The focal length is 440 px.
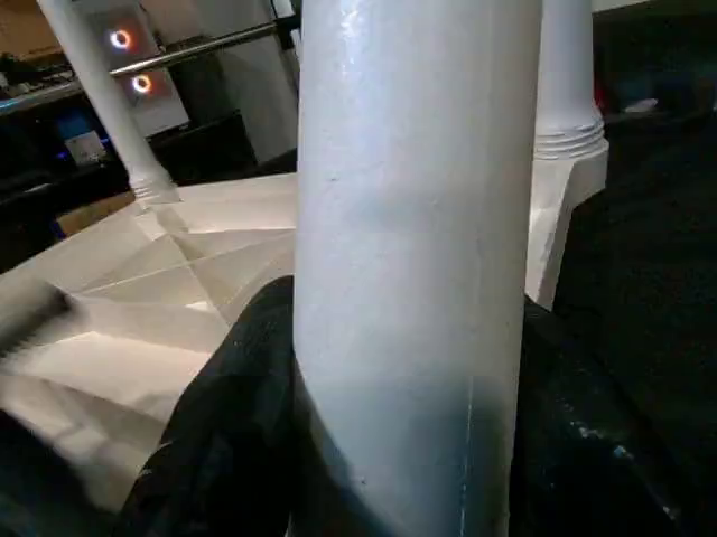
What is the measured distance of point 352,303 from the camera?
6.5 centimetres

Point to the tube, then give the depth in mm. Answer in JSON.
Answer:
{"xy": [415, 225], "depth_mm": 62}

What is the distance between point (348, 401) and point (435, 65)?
0.050m

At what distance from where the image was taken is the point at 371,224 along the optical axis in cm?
6.3

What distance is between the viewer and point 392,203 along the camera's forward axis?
0.204ft

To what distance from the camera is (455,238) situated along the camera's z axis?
0.206 feet

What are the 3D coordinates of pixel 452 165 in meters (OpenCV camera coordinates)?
(0.013, -0.015, 0.062)

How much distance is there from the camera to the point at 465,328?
0.211ft

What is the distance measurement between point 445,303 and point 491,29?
0.130 feet

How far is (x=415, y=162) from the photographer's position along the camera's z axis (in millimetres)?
61

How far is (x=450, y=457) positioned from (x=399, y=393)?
1.3 centimetres

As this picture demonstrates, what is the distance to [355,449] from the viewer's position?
0.066m

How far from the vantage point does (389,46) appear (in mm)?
61

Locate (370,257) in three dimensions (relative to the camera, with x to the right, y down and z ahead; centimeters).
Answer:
(0.2, -0.2, 6.4)
